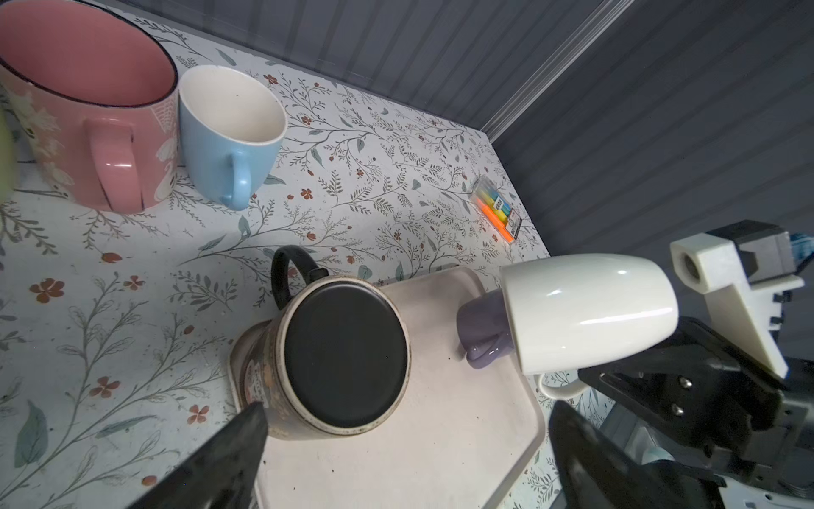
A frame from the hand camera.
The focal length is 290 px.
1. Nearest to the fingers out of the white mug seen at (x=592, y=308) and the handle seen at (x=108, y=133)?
the white mug
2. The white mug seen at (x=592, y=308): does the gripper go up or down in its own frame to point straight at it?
down
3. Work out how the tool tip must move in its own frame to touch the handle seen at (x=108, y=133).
0.180 m left, 0.072 m up and 0.128 m forward
